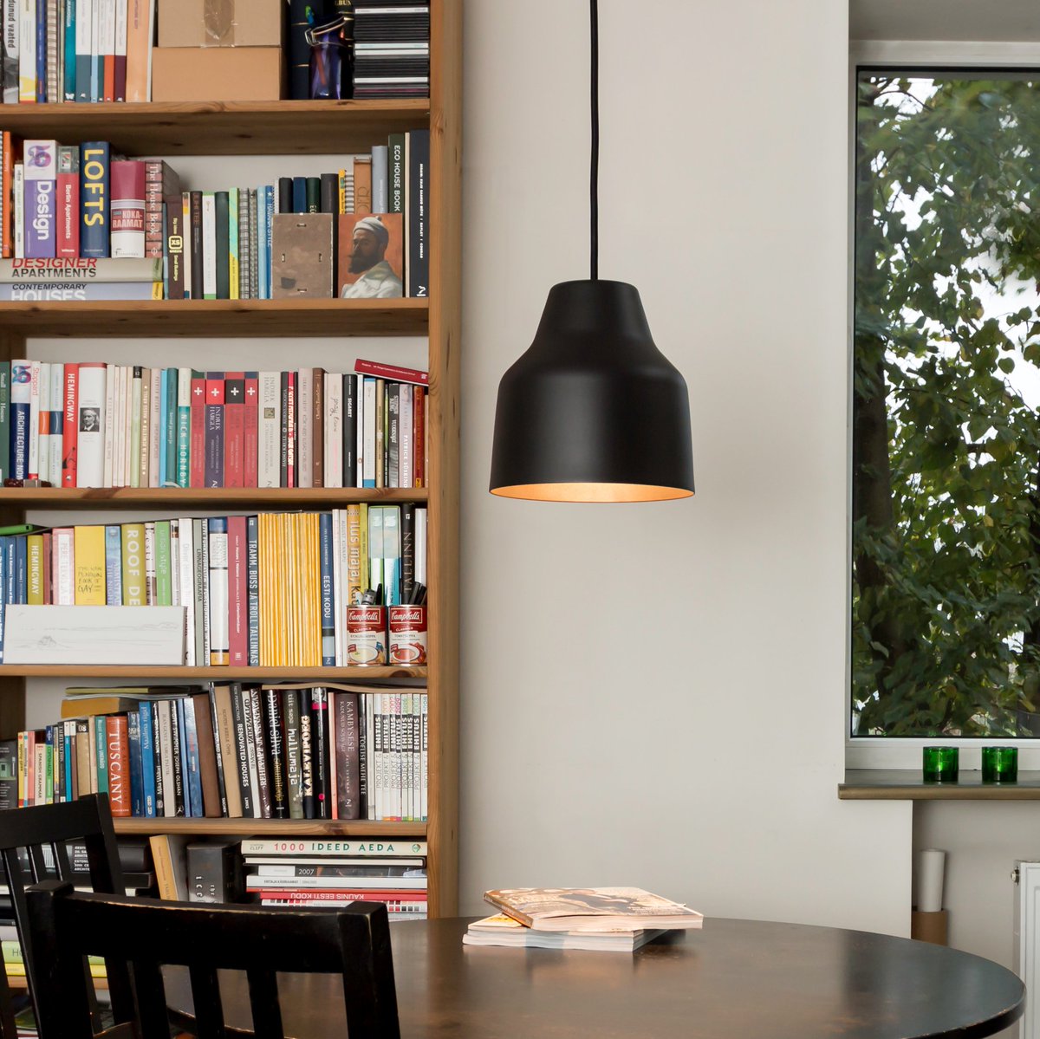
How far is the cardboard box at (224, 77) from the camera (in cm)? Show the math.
Edge pixels: (151, 74), (282, 74)
True size: about 25.5 cm
Size in the image = 282 - 151 = 131 px
Focal length: about 1200 px
Depth = focal length * true size / size in the image = 1200 * 25.5 / 131 = 233.6 cm
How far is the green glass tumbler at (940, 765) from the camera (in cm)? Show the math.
Edge pixels: (940, 746), (940, 784)
True size: about 7.8 cm
Size in the image = 784 - 746 = 38 px
Depth = focal length * true size / size in the image = 1200 * 7.8 / 38 = 246.3 cm
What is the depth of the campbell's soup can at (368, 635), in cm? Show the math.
Edge pixels: (366, 605), (366, 666)
True size: about 11.6 cm
Size in the image = 666 - 605 = 61 px
Depth = focal length * true size / size in the image = 1200 * 11.6 / 61 = 228.2 cm
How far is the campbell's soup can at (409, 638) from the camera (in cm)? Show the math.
Edge pixels: (407, 604), (407, 665)
True size: about 11.6 cm
Size in the image = 665 - 604 = 61 px
Depth = focal length * true size / size in the image = 1200 * 11.6 / 61 = 228.2 cm
